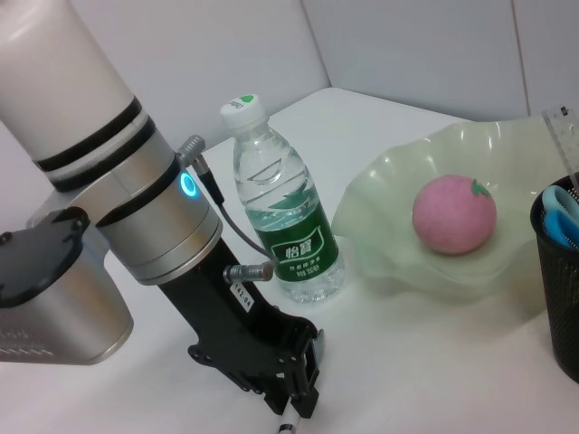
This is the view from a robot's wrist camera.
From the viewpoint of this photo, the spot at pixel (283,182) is 0.408 m away.
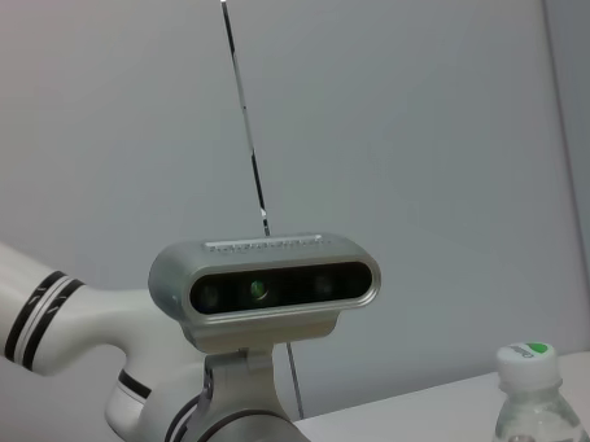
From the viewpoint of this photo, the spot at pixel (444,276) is 0.872 m away.
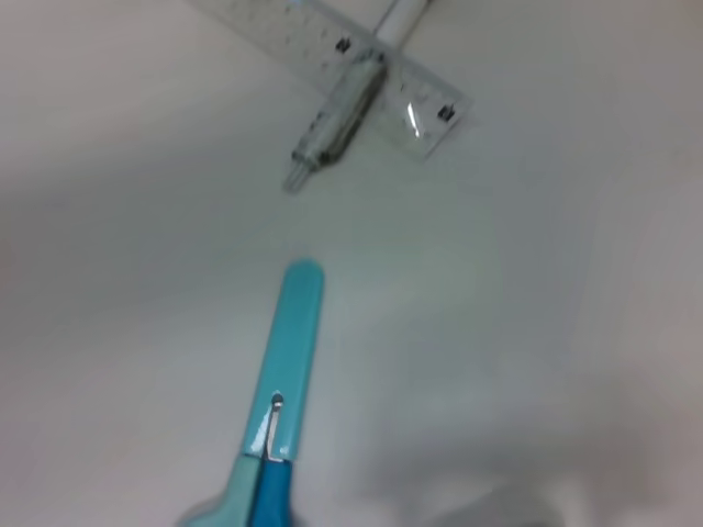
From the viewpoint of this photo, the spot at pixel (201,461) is 0.223 m away.
